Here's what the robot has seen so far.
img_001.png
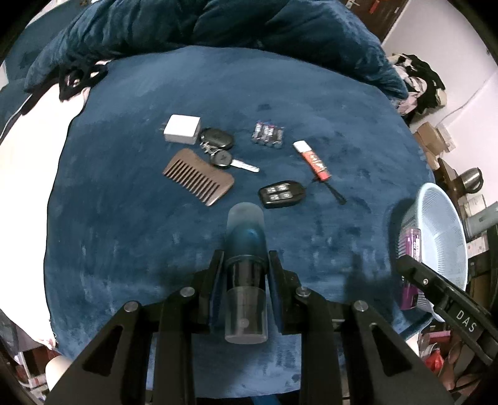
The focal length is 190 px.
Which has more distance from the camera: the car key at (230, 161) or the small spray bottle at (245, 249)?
the car key

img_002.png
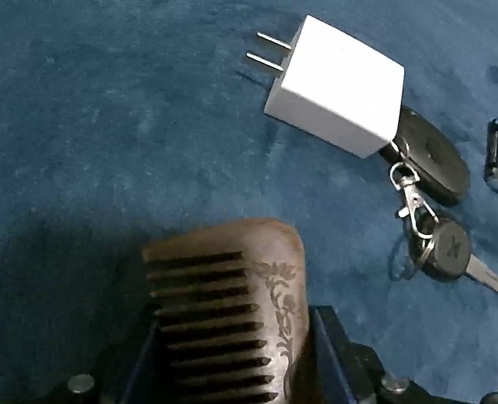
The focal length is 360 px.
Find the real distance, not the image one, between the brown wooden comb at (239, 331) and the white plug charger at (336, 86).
8.7 cm

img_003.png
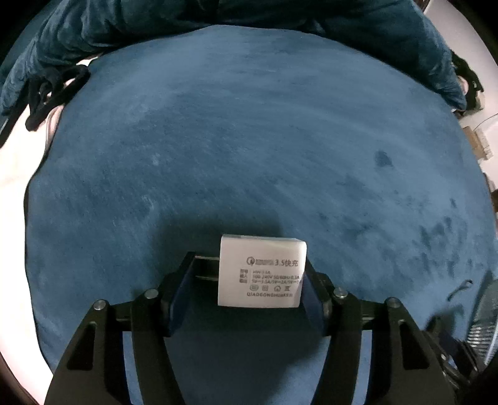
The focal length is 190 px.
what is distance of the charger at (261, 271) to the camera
9.1 cm

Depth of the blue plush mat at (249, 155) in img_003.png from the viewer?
14.7 cm

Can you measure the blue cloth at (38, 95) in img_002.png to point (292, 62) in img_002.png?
9.3 cm

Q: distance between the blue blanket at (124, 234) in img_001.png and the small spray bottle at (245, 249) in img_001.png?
17.1 cm

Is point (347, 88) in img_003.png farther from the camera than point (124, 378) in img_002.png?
yes

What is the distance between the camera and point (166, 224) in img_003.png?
12.3 cm

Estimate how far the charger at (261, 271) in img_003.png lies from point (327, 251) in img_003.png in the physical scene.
5.9 cm

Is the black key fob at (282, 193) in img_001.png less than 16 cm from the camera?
no

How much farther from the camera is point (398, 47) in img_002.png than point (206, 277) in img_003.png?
6.9 cm

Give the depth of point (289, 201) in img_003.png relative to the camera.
13.6 cm

